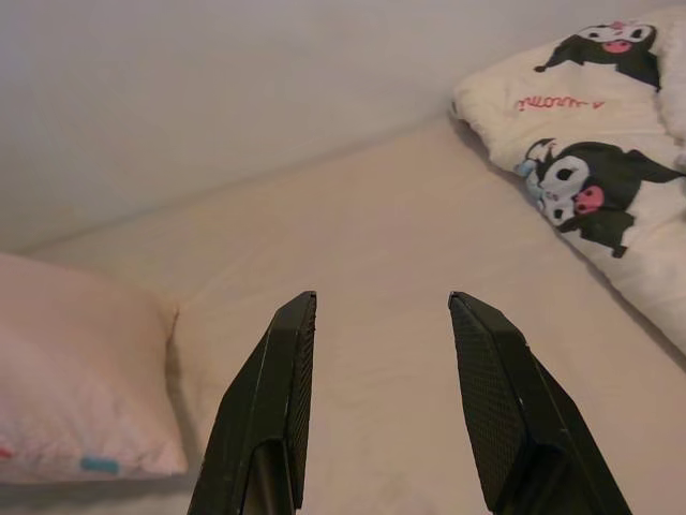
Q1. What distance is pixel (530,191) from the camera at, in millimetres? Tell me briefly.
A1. Along the camera's viewing axis, pixel (530,191) is 659 millimetres out.

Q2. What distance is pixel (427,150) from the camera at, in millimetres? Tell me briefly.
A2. Along the camera's viewing axis, pixel (427,150) is 859 millimetres out.

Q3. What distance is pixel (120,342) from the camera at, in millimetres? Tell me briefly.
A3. Along the camera's viewing axis, pixel (120,342) is 508 millimetres out.

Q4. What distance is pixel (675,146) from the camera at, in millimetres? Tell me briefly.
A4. Along the camera's viewing axis, pixel (675,146) is 549 millimetres out.

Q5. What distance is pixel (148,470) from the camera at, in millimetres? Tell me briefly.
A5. Along the camera's viewing axis, pixel (148,470) is 399 millimetres out.

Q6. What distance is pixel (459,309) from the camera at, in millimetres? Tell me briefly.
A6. Along the camera's viewing axis, pixel (459,309) is 112 millimetres out.

